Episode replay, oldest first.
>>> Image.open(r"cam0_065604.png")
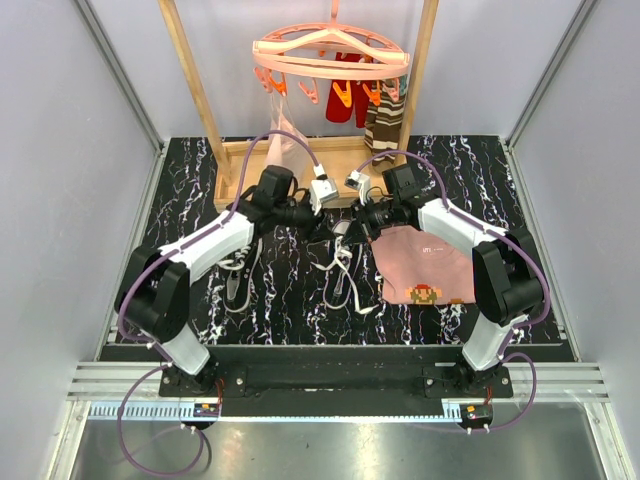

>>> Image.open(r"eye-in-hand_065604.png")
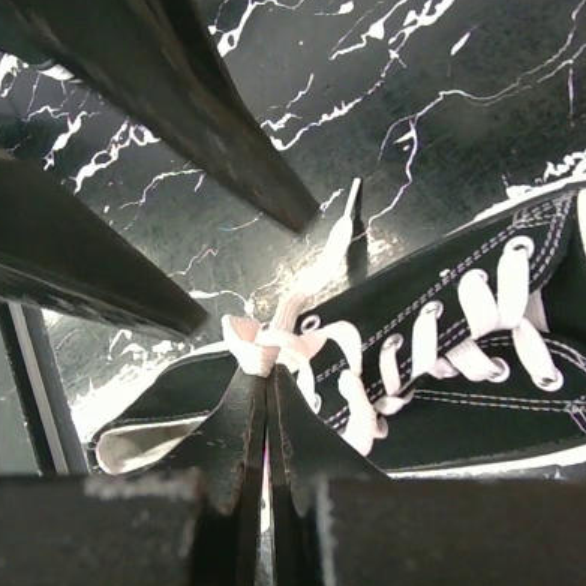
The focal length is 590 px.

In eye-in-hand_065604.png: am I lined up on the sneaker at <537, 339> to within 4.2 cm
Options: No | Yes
No
